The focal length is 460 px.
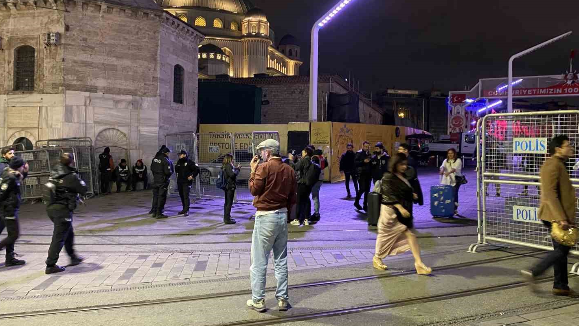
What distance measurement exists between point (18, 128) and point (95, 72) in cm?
402

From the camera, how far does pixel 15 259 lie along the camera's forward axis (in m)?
7.35

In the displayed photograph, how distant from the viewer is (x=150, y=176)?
67.1ft

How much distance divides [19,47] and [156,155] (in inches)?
462

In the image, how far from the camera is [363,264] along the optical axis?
7151 mm

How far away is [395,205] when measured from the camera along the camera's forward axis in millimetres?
6387

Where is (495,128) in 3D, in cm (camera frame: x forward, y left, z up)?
(826, -368, 62)

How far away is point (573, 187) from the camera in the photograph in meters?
5.57

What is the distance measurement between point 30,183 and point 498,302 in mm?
14374

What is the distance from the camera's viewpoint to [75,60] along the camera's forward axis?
1867 centimetres

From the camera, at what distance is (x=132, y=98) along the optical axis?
19.9 m

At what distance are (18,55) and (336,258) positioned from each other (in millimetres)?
18170

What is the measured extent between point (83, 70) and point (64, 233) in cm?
1374

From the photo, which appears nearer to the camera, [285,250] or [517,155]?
[285,250]

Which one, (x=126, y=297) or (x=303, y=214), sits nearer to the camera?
(x=126, y=297)

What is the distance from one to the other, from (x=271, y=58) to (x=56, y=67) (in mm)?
52407

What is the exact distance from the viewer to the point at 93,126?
1893cm

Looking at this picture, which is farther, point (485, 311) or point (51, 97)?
point (51, 97)

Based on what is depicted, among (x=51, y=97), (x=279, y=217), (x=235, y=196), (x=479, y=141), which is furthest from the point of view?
(x=51, y=97)

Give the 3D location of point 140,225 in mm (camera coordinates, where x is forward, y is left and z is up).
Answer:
(11055, 3618, -1510)

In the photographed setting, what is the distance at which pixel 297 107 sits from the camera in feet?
115

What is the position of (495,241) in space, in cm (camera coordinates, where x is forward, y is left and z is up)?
(827, -370, -141)

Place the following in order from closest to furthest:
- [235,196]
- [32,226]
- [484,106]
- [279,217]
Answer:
[279,217] < [32,226] < [235,196] < [484,106]
